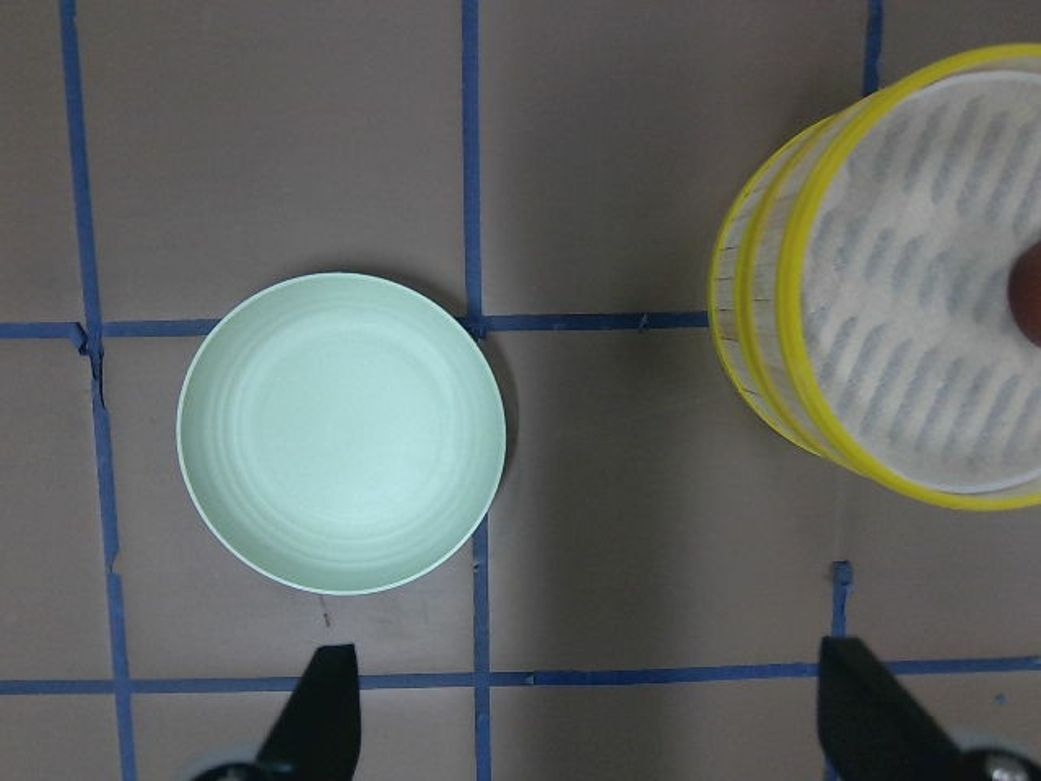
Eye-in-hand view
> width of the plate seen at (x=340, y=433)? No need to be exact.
0.20 meters.
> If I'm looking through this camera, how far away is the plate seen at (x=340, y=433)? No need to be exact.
0.49 meters.
